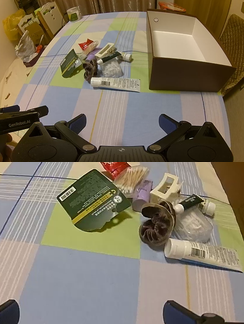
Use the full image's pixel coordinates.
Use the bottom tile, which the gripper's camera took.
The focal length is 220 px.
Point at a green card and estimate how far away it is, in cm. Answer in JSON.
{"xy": [94, 200], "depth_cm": 34.5}
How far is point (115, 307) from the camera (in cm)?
26.0
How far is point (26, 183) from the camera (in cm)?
40.8
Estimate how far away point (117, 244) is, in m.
0.32
